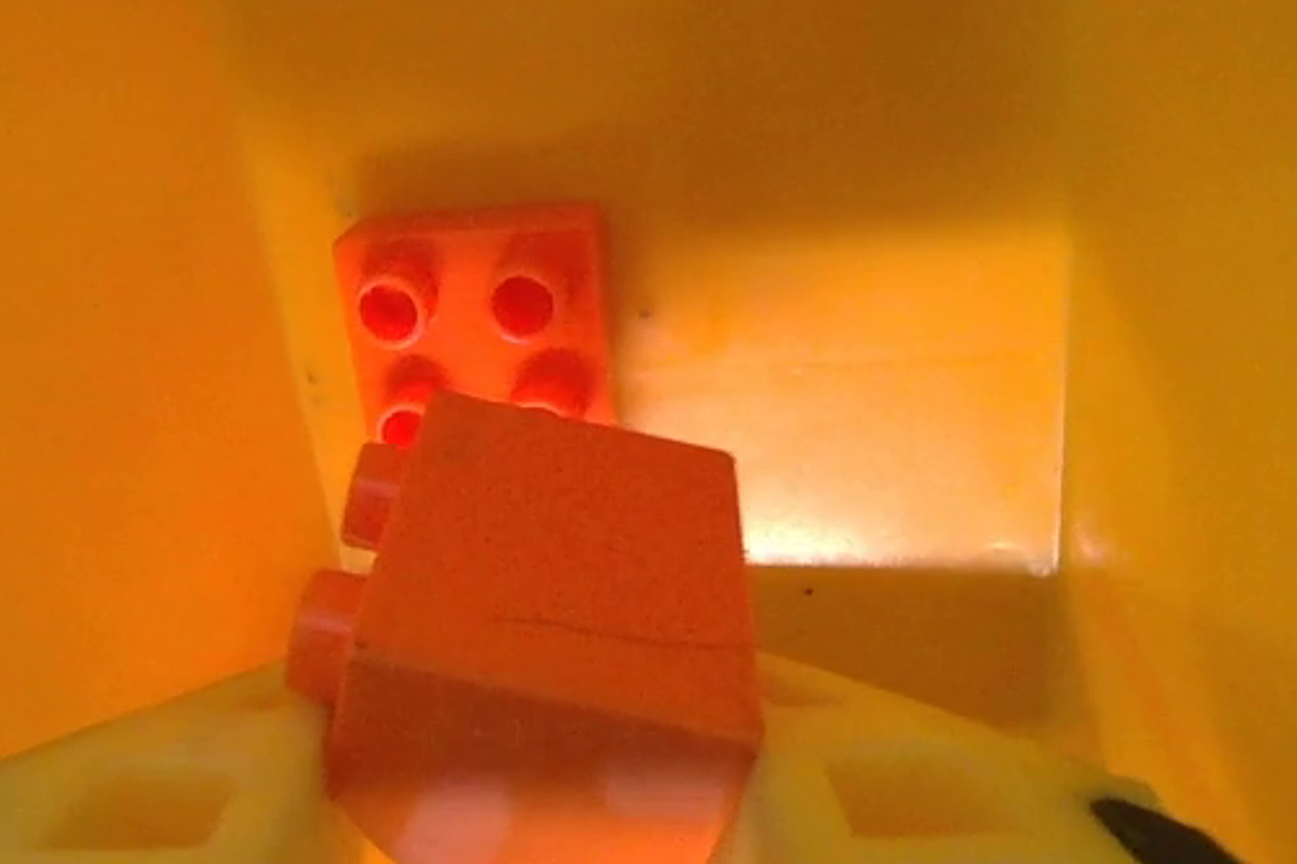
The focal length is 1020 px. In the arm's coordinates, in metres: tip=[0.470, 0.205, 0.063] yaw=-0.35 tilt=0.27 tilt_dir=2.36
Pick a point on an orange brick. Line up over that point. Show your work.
Orange brick: pixel (561, 636)
Where the gripper would land: (528, 695)
Error right in the picture ≈ 0.005 m
Error up in the picture ≈ 0.018 m
Picture right, in the arm's axes = (cos(yaw), sin(yaw)) = (cos(-0.35), sin(-0.35)) = (0.939, -0.343)
Picture up, in the arm's axes = (-sin(yaw), cos(yaw)) = (0.343, 0.939)
Move = error right × picture right + error up × picture up = 0.005 × (0.939, -0.343) + 0.018 × (0.343, 0.939) = (0.011, 0.015) m
Goal = tip + move = (0.470, 0.205) + (0.011, 0.015) = (0.481, 0.220) m
Distance to move = √(0.011² + 0.015²) = 0.019 m
Lined up to begin with (within 0.02 m)? 0.019 < 0.02, so yes
